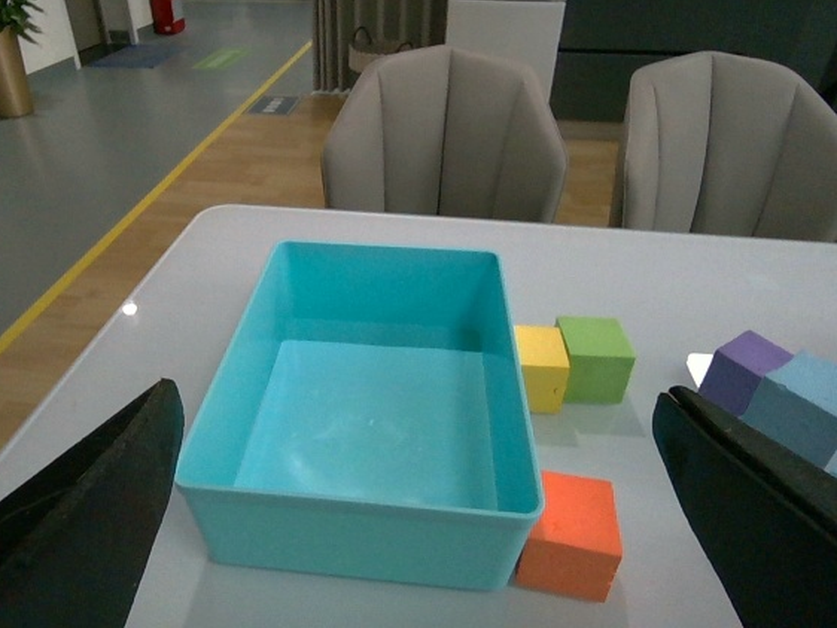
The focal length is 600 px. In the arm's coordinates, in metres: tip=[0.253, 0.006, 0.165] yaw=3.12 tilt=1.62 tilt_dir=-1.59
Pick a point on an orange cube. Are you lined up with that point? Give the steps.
Orange cube: pixel (571, 557)
Going straight down, the gripper lands: below the picture
Gap right in the picture ≈ 0.137 m
Gap up in the picture ≈ 0.184 m
Picture right, in the arm's axes = (cos(yaw), sin(yaw)) = (cos(3.12), sin(3.12)) = (-1.000, 0.022)
Picture up, in the arm's axes = (-sin(yaw), cos(yaw)) = (-0.022, -1.000)
Move = gap right × picture right + gap up × picture up = 0.137 × (-1.000, 0.022) + 0.184 × (-0.022, -1.000) = (-0.141, -0.181) m
New position = tip + move = (0.253, 0.006) + (-0.141, -0.181) = (0.112, -0.175) m
Length of the move = √((-0.141)² + (-0.181)²) = 0.229 m
Lined up (within 0.02 m)? 0.229 ≥ 0.02, so no
